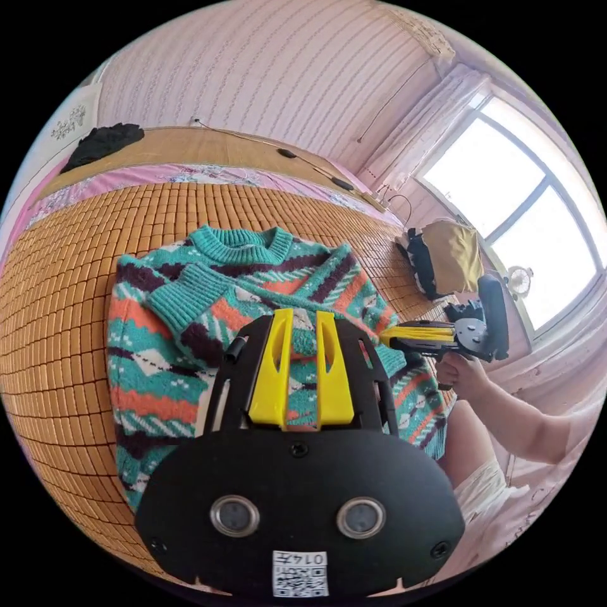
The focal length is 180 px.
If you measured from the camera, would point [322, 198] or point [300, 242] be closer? point [300, 242]
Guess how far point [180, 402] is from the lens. 6.1 inches
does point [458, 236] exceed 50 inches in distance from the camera no
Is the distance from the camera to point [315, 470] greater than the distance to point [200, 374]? no
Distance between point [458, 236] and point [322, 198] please 23.9 inches
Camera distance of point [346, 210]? 30.6 inches
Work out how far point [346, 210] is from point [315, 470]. 36.5 inches
